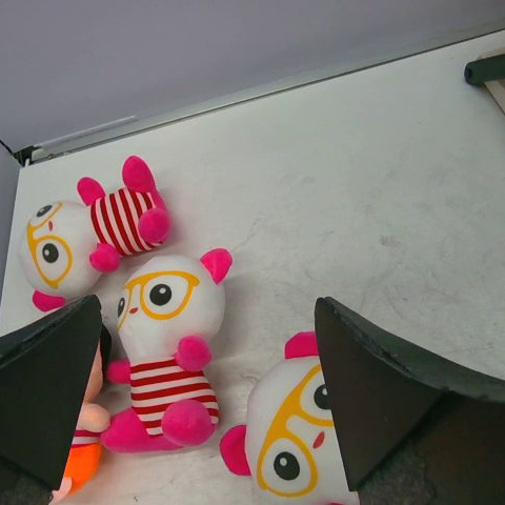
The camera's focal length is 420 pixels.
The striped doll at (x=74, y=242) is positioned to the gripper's left.
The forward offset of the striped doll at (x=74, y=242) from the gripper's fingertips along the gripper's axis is 8.4 inches.
